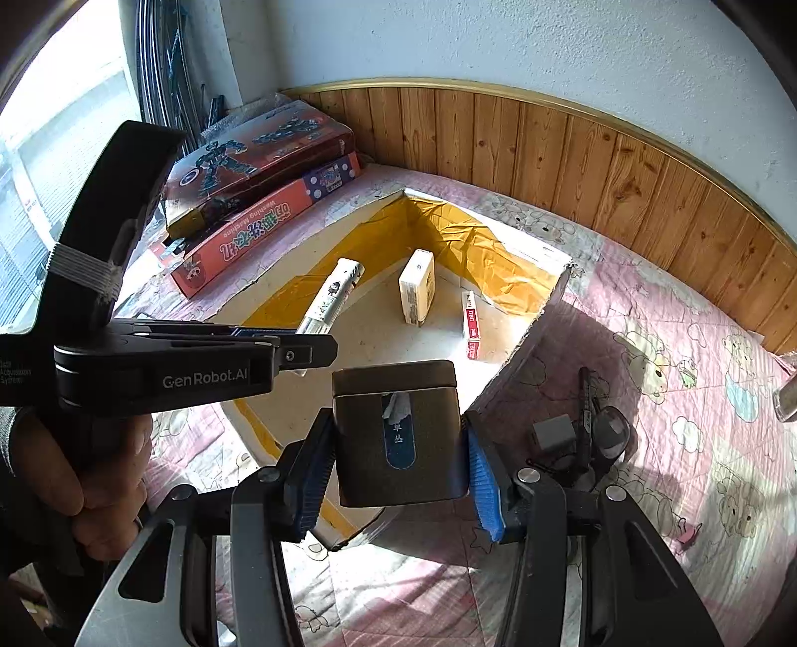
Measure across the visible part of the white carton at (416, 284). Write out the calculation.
Physical size ≈ 8.8 cm
Edges: (415, 250), (419, 326)
Apparent size = √((419 - 415)² + (326 - 250)²) = 76 px
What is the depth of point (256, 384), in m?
0.102
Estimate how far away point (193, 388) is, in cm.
7.9
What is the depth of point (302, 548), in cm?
22.4
